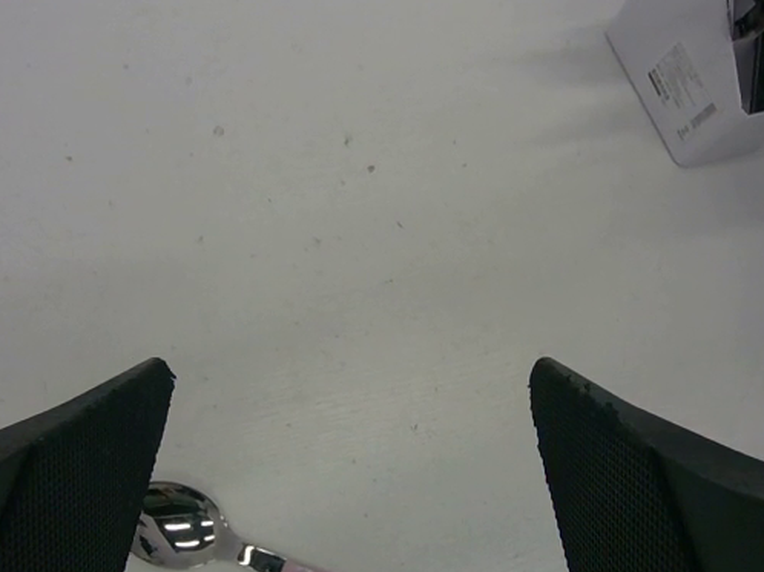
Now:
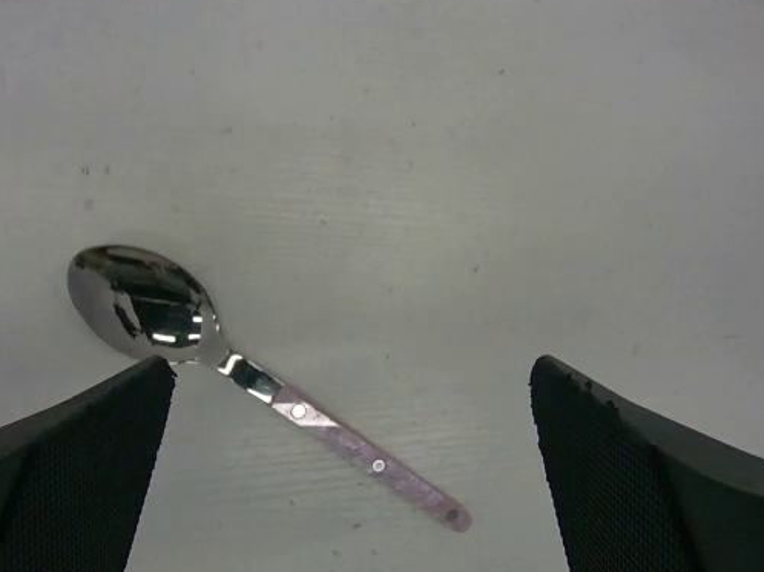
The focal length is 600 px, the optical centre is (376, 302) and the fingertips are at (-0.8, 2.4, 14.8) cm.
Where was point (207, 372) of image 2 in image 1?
[227, 566]
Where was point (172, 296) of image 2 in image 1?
[184, 509]
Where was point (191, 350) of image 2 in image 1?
[209, 550]
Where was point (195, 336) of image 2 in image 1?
[210, 537]
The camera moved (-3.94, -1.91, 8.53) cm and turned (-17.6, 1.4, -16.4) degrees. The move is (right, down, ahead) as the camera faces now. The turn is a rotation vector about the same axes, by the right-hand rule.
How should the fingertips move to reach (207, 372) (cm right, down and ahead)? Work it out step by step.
Same point in image 1: (227, 566)
Lens distortion: small
With the camera's turn undone = (227, 566) rotated by (17.6, -1.4, 16.4) degrees = (183, 320)
Parallax in y = 320 - 372 = -52 px
Pixels from centre = 320 - 302 = 18 px
Depth = (focal length × move down - pixels from centre × move ahead) / parallax = (600 × (-1.91) - 18 × 8.53) / (-52) = (-1146 - 153.54) / (-52) = -1299.54 / (-52) = 25.0 cm
Right of the camera = (x - centre x) × depth / focal length = (207 - 376) × 25.0 / 600 = -7.0 cm
Down from the camera = (y - centre y) × depth / focal length = (372 - 302) × 25.0 / 600 = 2.9 cm
From the fingertips = (right, down, depth) - fingertips = (-7.0, 2.9, 25.0) - (-0.8, 2.4, 14.8) = (-6.2, 0.5, 10.2) cm
Between the fingers? no
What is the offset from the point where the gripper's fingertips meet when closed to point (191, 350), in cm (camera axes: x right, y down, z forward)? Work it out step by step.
Same point in image 1: (209, 550)
Lens distortion: small
With the camera's turn undone = (209, 550) rotated by (17.6, -1.4, 16.4) degrees = (169, 302)
Parallax in y = 302 - 350 = -48 px
Pixels from centre = 302 - 302 = 0 px
Depth = (focal length × move down - pixels from centre × move ahead) / parallax = (600 × (-1.91) - 0 × 8.53) / (-48) = (-1146 - 0) / (-48) = -1146 / (-48) = 23.9 cm
Right of the camera = (x - centre x) × depth / focal length = (191 - 376) × 23.9 / 600 = -7.4 cm
Down from the camera = (y - centre y) × depth / focal length = (350 - 302) × 23.9 / 600 = 1.9 cm
From the fingertips = (right, down, depth) - fingertips = (-7.4, 1.9, 23.9) - (-0.8, 2.4, 14.8) = (-6.6, -0.5, 9.1) cm
Between the fingers? no
